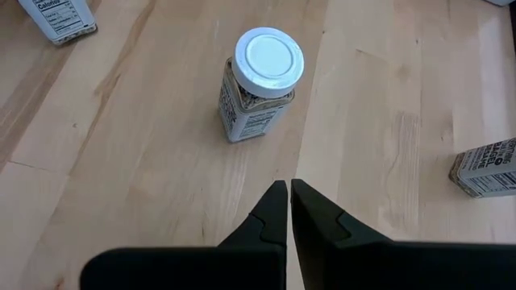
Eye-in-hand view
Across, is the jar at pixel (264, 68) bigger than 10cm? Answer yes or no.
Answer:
No.
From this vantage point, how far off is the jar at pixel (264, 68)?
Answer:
16cm.
